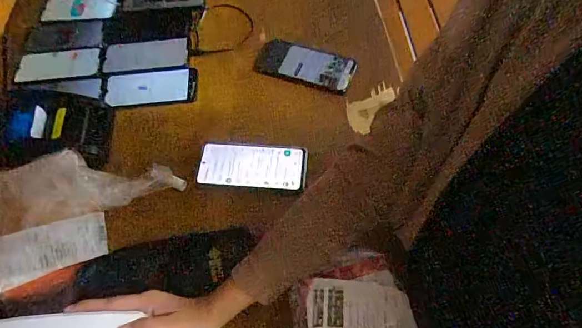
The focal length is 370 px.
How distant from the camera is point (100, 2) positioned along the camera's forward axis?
77.6 centimetres

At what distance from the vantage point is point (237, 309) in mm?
387

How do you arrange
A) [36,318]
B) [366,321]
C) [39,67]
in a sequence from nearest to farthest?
[36,318]
[366,321]
[39,67]

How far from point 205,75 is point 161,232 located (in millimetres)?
311

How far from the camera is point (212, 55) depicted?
2.229ft

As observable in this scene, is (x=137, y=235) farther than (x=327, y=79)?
No

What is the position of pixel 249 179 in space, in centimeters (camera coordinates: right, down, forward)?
(-6.4, 2.4, 56.6)

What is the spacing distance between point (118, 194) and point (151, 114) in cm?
20.6

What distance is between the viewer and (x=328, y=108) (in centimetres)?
62.7

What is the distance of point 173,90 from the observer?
2.186ft

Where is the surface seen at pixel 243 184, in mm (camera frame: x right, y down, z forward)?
(-73, 31, 563)

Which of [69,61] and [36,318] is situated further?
[69,61]

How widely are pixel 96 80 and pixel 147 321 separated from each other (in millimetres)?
511

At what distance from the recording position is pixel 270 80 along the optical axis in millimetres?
660

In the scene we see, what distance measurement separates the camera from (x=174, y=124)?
64.4 centimetres

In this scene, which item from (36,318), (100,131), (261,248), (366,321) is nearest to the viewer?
(36,318)

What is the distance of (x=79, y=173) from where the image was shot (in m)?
0.47

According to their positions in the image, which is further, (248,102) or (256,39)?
(256,39)

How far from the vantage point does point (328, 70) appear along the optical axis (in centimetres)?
65.5

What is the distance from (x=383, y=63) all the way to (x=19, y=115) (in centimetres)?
59.8

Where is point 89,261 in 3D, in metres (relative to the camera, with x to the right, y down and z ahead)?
(-0.255, 0.123, 0.463)

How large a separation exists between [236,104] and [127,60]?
0.25m

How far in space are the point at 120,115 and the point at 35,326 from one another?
14.82 inches
